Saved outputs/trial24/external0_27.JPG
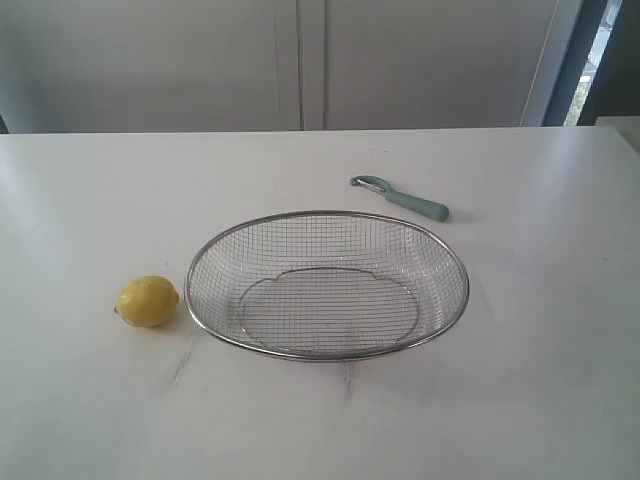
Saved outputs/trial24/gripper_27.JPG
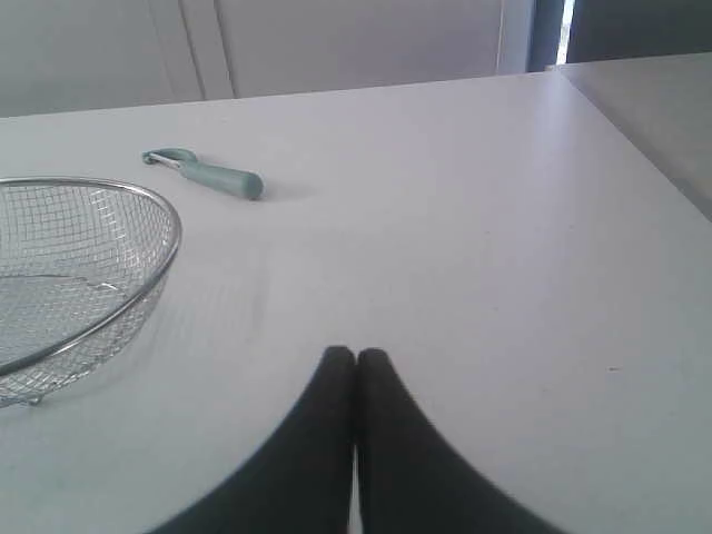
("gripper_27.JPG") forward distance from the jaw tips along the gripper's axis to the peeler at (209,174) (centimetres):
41
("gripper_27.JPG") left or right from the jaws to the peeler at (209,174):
left
